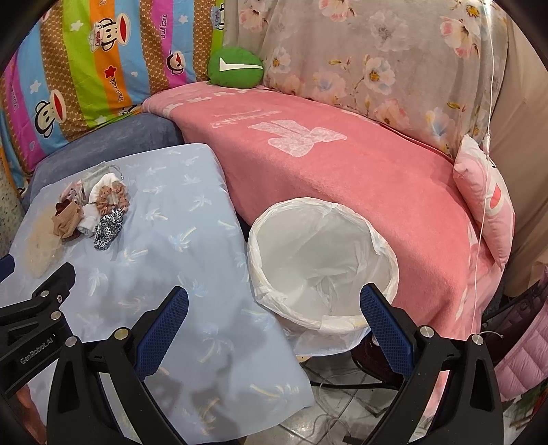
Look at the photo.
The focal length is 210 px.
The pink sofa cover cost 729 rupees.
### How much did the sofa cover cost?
The sofa cover cost 729 rupees.

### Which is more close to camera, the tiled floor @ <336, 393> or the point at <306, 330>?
the point at <306, 330>

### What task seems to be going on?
Small cloth items on the table seem to be getting sorted or put into the lined container.

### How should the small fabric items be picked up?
Pinch one soft item at a time with a gentle grip and lift it clear of the pile.

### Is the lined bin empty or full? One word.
Empty

